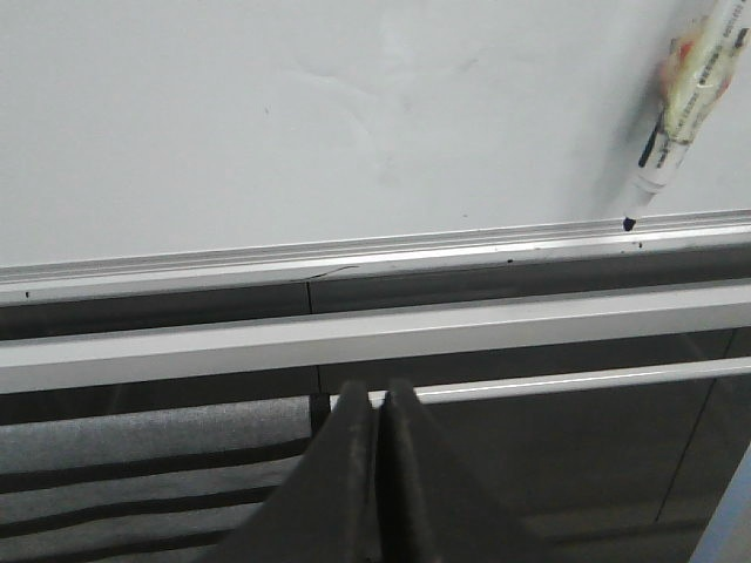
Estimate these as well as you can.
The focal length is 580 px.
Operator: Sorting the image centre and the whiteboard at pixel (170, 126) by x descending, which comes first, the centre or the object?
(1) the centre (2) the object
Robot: (1)
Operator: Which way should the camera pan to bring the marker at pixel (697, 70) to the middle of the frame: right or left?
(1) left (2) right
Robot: (2)
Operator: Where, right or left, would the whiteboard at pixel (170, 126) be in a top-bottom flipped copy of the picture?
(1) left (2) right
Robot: (1)
